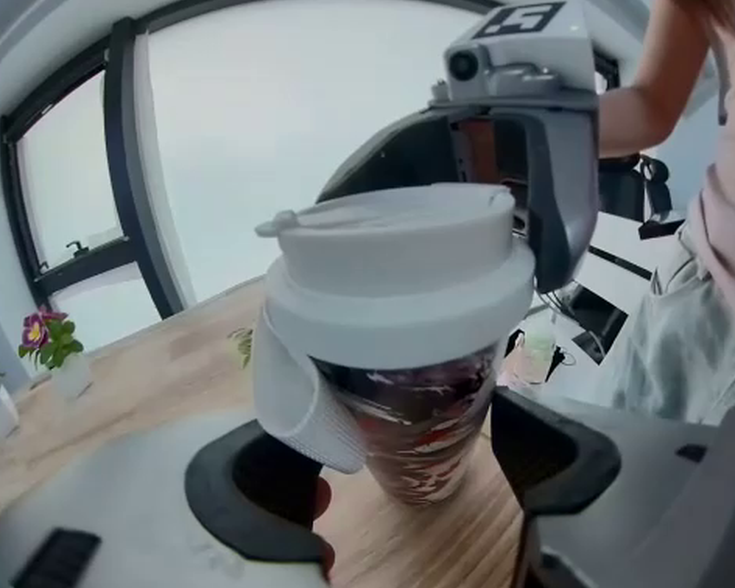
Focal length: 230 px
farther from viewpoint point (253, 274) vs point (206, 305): point (253, 274)
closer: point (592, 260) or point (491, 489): point (491, 489)
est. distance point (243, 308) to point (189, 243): 677 mm
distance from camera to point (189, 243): 855 mm
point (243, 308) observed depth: 446 mm
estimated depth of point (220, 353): 326 mm
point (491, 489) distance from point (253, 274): 1027 mm
